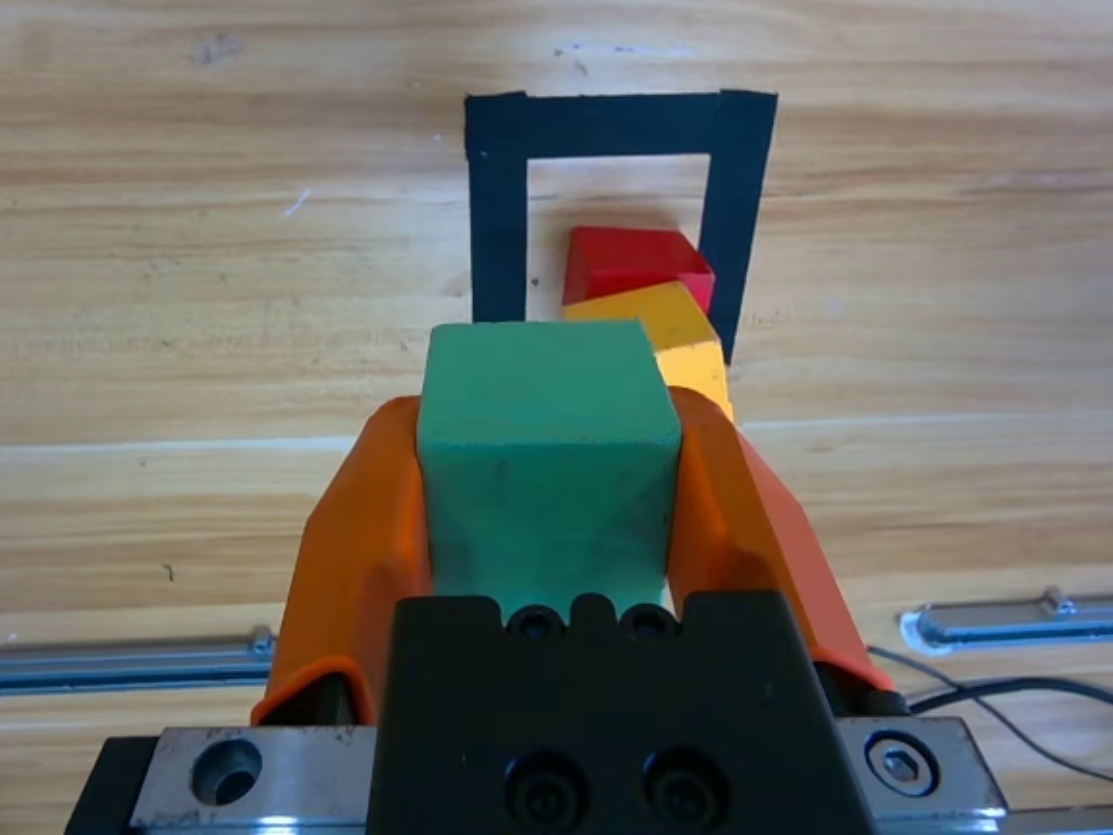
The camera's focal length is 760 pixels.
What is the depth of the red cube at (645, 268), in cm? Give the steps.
Actual size: about 4.8 cm
Opposite edges: (567, 264), (711, 272)
Apparent size = sqrt((711 - 567)^2 + (272 - 264)^2) = 144 px
Depth = focal length * actual size / apparent size = 760 * 4.8 / 144 = 25.3 cm
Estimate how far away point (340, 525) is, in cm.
10.3
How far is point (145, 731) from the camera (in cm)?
39.2
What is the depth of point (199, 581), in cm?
34.1
